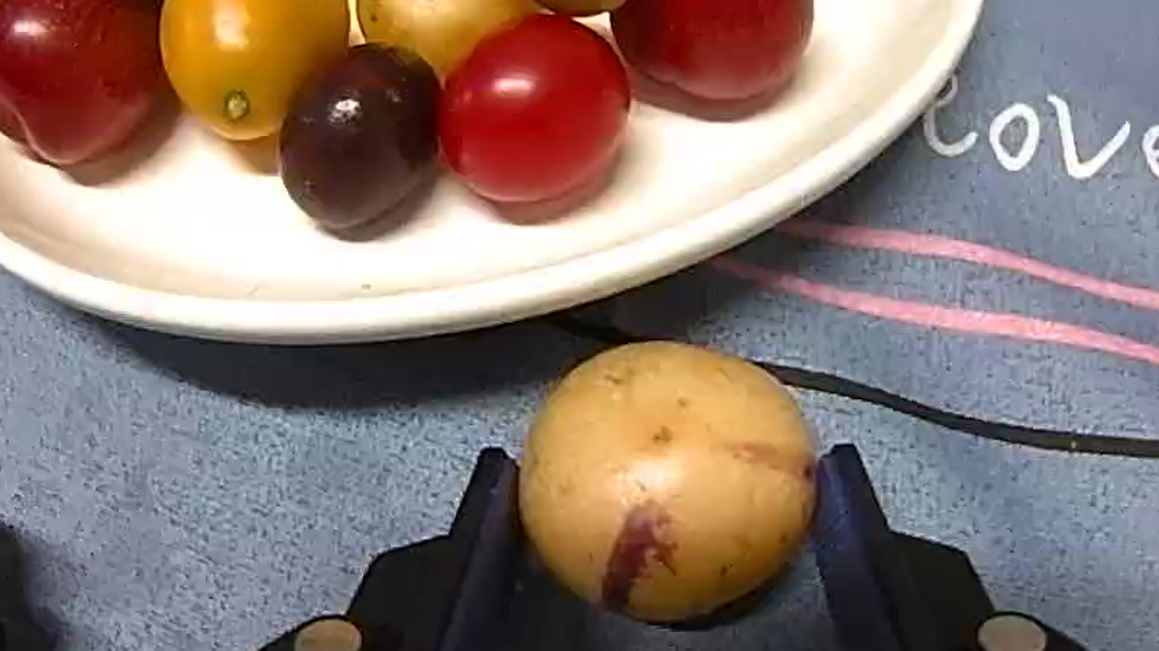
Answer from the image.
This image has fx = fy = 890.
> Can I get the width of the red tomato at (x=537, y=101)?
3.1cm
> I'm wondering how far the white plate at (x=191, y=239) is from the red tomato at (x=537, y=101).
7.1cm
